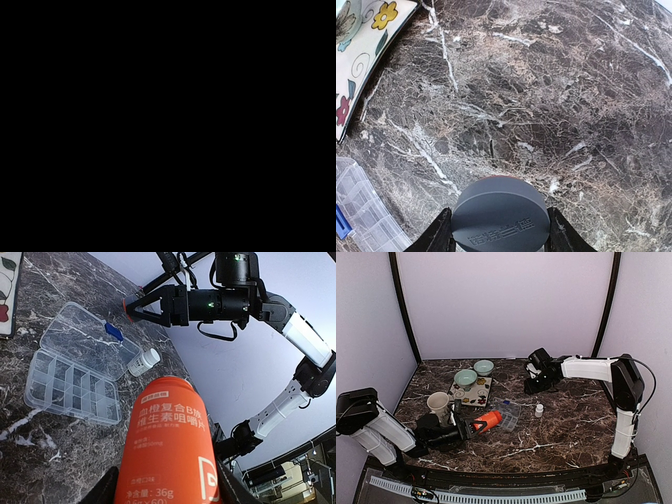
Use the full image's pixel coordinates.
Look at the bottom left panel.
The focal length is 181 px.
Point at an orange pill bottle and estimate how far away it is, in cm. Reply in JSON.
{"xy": [168, 446], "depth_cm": 7.7}
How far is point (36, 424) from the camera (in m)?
0.142
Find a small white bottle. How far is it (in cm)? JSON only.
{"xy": [145, 361], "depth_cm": 32.8}
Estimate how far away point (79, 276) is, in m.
0.338
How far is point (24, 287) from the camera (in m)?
0.188
